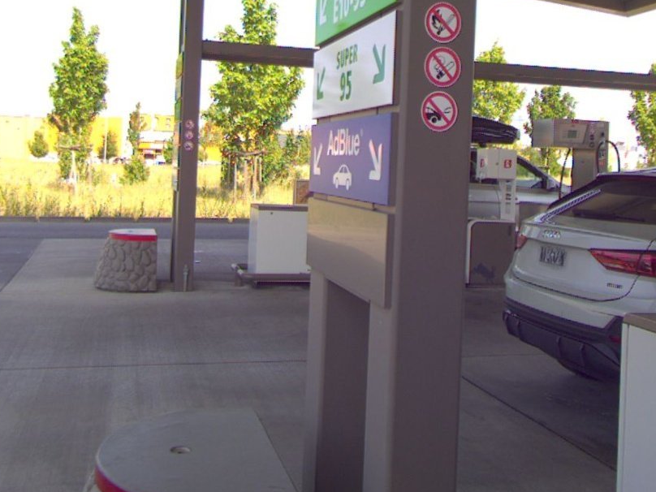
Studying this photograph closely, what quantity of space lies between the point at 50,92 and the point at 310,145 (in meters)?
28.4

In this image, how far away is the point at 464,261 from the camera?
9975 millimetres

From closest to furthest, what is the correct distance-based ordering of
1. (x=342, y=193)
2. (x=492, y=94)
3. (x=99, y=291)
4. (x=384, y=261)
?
(x=342, y=193), (x=99, y=291), (x=384, y=261), (x=492, y=94)

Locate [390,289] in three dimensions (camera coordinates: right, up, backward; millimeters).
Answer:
(680, -453, -8974)

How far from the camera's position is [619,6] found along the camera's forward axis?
16387 millimetres

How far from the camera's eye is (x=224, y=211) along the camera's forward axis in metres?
20.1

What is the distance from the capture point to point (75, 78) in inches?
897

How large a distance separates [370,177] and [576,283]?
2.88 metres

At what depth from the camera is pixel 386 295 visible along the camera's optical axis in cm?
859

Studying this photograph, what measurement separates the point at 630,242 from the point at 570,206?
60cm

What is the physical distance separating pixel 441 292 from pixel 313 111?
6411mm

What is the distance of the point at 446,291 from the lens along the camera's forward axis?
903 centimetres

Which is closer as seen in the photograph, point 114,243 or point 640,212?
point 640,212

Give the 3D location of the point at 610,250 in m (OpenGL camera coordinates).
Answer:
(1.54, -0.01, -4.50)

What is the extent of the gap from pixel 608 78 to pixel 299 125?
29.7 feet

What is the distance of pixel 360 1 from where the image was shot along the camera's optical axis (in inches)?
86.3

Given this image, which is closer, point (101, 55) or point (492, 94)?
point (101, 55)

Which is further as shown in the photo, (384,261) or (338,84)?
(384,261)

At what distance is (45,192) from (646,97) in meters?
21.1

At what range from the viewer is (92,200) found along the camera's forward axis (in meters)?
20.9

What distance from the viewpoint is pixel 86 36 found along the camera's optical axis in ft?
76.9

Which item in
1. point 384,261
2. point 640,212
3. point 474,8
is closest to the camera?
point 474,8

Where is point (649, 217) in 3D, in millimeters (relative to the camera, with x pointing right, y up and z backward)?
(1716, 158, -4409)
